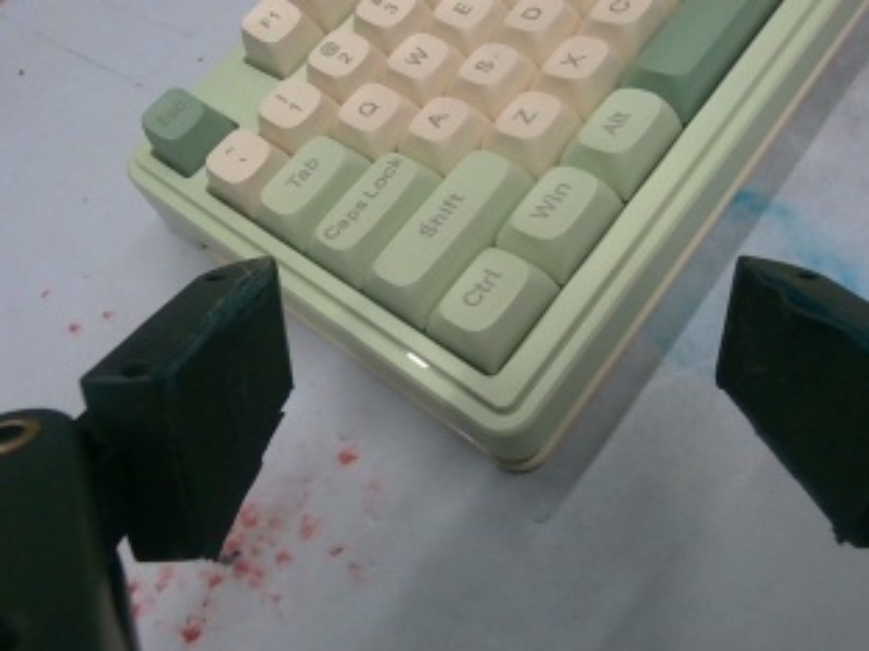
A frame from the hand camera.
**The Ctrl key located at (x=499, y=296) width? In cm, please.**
1.7cm.

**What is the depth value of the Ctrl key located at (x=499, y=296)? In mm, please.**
116mm.

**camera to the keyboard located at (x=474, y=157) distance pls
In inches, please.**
5.2in.

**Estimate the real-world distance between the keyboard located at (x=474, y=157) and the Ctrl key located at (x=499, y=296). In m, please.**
0.036m.

